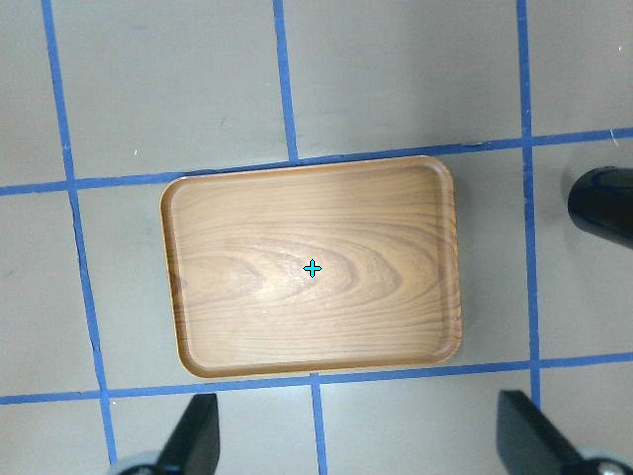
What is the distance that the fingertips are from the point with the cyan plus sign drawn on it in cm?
34.0 centimeters
